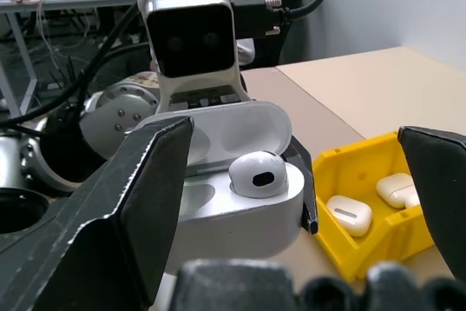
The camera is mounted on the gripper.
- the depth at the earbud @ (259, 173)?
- 11 centimetres
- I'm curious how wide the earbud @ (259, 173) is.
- 2 centimetres
